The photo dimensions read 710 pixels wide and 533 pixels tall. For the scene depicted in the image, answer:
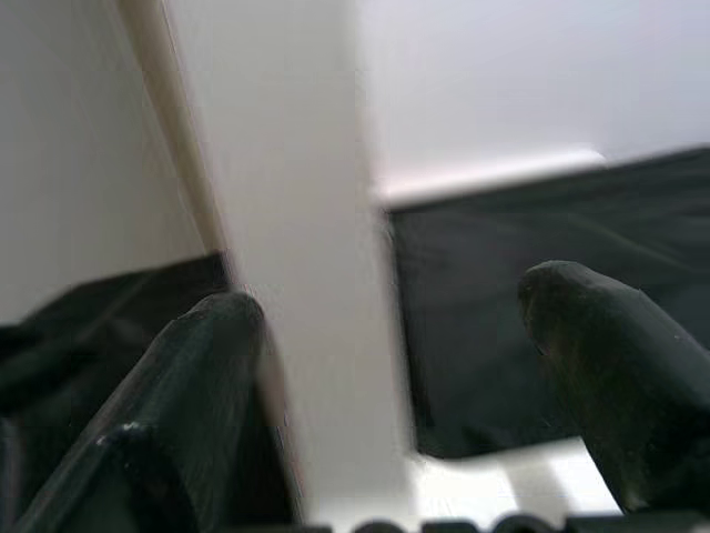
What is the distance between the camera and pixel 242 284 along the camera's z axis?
10.5 cm

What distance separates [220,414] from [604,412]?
0.061m

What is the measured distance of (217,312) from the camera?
0.084 m

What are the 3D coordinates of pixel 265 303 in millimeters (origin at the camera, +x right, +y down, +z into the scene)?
(-21, 10, 106)

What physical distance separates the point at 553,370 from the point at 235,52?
0.087m

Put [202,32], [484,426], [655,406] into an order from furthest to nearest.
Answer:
[484,426] → [202,32] → [655,406]

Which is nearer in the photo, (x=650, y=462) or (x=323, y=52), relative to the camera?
(x=650, y=462)

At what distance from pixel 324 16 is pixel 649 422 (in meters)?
0.087

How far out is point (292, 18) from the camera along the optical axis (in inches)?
3.30

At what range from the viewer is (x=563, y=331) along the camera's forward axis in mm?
82

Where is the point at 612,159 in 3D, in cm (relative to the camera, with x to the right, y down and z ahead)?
(37.9, -14.6, 64.9)

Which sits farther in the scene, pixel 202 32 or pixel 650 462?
pixel 202 32

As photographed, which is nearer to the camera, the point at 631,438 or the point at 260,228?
the point at 631,438

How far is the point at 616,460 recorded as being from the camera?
0.068 m

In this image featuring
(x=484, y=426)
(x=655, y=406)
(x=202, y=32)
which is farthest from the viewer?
(x=484, y=426)

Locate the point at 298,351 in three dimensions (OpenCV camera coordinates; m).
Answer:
(-0.013, 0.023, 0.110)

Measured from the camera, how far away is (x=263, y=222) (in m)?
0.101

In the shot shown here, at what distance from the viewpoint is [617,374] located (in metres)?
0.068

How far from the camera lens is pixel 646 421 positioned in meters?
0.063

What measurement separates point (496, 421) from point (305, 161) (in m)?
0.163

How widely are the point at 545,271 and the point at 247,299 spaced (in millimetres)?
64

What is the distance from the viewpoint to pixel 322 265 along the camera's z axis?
0.105 m
